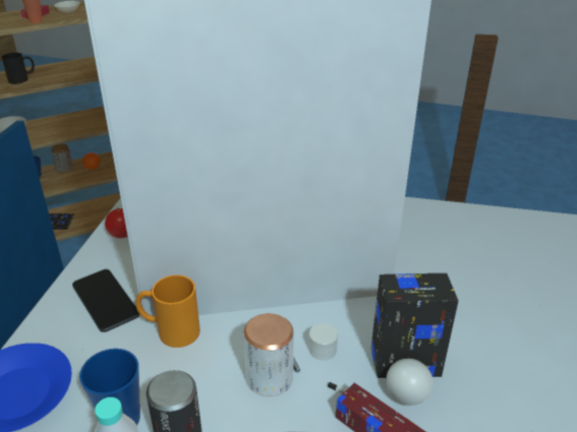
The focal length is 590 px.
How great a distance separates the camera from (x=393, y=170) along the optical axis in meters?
0.94

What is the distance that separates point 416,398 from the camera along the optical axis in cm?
86.7

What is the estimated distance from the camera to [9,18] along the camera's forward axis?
7.148 ft

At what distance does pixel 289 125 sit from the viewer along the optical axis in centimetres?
86.8

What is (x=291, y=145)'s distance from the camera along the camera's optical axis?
888mm

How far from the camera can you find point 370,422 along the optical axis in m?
0.82

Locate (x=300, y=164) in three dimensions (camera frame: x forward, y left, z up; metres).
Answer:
(0.909, -0.018, 0.080)

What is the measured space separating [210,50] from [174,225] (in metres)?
0.29

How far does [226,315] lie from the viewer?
3.446 ft

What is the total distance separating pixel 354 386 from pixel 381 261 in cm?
25.4

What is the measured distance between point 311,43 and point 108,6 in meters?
0.27

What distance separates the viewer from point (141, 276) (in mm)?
979

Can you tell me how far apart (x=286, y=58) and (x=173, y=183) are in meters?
0.25

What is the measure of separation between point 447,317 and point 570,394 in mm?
235

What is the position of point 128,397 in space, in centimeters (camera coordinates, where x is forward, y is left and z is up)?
(80.5, 22.0, -25.1)

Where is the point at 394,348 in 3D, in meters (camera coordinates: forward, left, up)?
(0.903, -0.158, -0.199)

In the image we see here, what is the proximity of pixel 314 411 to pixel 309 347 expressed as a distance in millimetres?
115

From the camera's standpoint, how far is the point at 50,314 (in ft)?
3.43
